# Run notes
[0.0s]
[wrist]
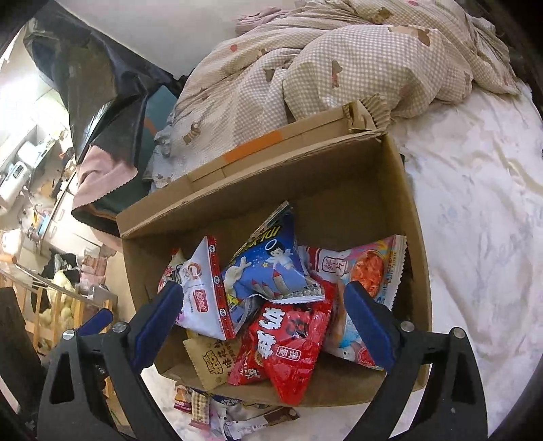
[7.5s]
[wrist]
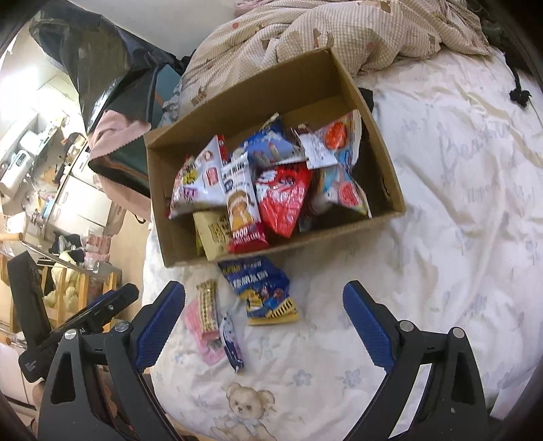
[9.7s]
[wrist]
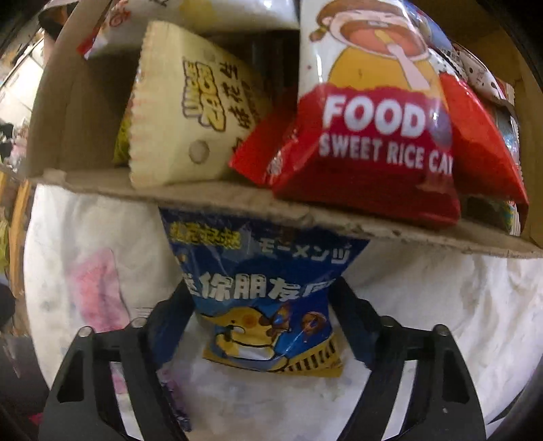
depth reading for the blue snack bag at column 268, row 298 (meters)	0.075
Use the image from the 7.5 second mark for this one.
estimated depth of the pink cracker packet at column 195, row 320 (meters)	0.297
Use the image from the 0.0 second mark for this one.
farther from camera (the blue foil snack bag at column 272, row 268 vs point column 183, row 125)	point column 183, row 125
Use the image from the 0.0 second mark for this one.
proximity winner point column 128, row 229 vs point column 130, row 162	point column 128, row 229
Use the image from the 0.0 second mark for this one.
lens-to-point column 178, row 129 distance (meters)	0.553
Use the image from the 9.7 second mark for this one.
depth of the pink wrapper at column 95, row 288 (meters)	0.110
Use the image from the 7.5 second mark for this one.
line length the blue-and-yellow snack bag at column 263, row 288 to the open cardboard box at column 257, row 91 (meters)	0.233
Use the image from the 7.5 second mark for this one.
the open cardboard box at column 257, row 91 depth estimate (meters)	0.212
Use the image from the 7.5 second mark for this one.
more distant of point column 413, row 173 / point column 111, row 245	point column 111, row 245
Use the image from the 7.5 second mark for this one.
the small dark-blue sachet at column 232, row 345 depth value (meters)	0.238
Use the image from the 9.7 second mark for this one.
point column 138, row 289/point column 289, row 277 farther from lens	point column 138, row 289
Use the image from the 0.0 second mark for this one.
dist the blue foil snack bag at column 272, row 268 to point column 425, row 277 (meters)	0.113
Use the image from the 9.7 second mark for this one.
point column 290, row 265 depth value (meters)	0.065
